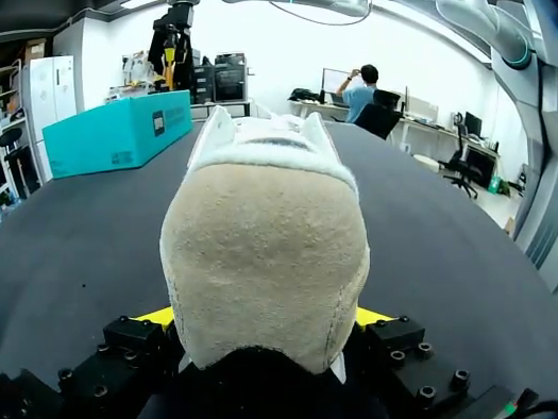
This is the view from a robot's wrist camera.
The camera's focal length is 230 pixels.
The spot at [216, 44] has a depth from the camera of 2255 millimeters.
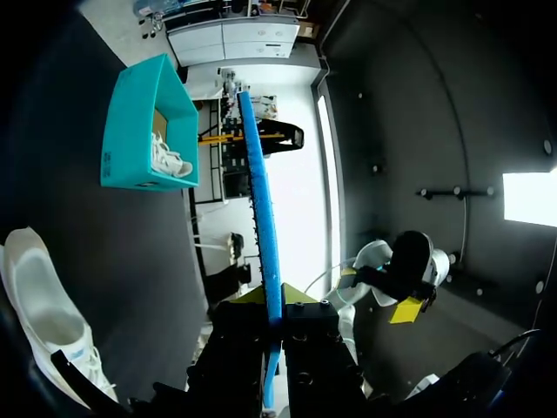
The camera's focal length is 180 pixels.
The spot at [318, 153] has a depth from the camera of 3314 millimeters.
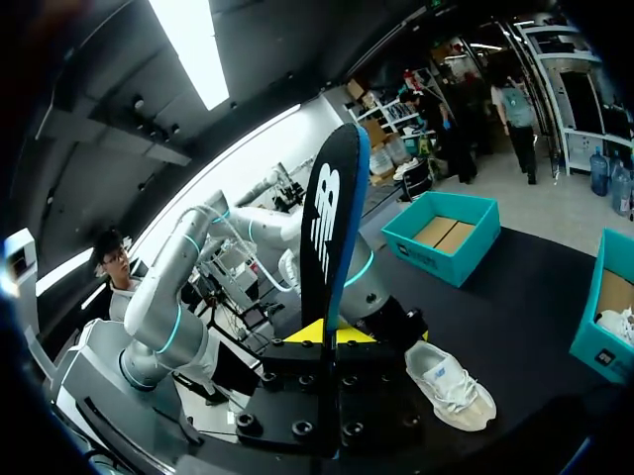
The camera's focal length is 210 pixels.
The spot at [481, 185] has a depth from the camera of 2088 millimeters.
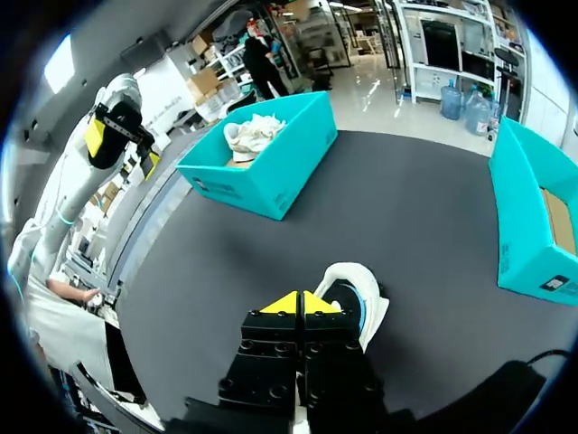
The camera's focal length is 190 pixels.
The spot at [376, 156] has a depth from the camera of 391 millimeters.
